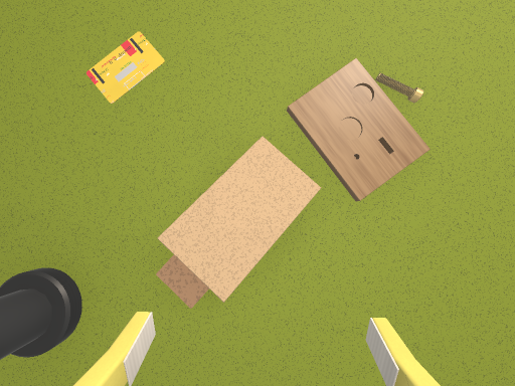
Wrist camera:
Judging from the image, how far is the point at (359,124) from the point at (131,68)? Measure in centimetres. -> 29
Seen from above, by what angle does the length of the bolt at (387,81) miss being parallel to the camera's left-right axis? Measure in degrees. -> 29
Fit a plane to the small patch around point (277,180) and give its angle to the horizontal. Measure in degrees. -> 13
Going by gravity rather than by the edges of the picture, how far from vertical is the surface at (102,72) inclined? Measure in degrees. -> 90
